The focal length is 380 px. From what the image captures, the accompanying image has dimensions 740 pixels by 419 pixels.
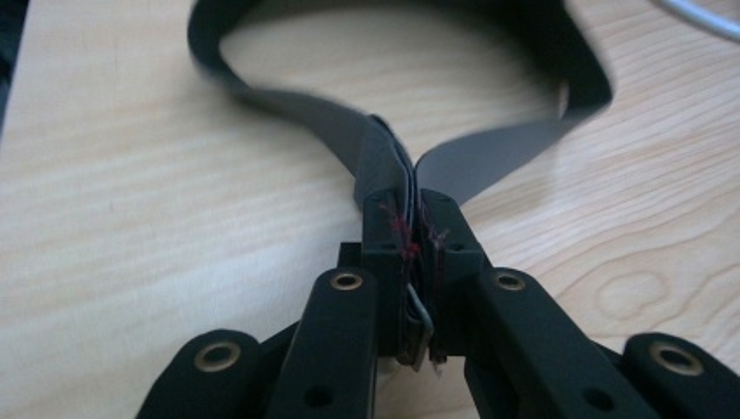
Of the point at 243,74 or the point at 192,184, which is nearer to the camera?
the point at 192,184

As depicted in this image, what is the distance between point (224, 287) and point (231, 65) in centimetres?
10.4

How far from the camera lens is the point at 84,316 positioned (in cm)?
10.8

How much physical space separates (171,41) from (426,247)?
16.6cm

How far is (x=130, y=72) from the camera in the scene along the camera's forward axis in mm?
164

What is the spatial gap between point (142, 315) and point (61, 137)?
8.6 cm

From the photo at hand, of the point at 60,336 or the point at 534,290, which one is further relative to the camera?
the point at 60,336

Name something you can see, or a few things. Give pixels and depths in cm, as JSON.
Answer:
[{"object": "small metal buckle", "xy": [419, 323], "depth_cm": 7.9}]

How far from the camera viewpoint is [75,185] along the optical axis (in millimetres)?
132

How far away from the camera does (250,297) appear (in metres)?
0.113

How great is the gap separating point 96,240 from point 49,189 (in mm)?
31

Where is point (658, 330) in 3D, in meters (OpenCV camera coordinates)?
(0.084, 0.035, 0.109)

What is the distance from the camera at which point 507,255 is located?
12.1cm

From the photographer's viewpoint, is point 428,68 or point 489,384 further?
point 428,68

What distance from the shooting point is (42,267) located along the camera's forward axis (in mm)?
116

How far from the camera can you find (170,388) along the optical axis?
0.170ft

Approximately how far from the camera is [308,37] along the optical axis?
17.9cm

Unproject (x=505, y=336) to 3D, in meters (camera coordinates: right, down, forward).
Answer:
(0.022, 0.020, 0.060)
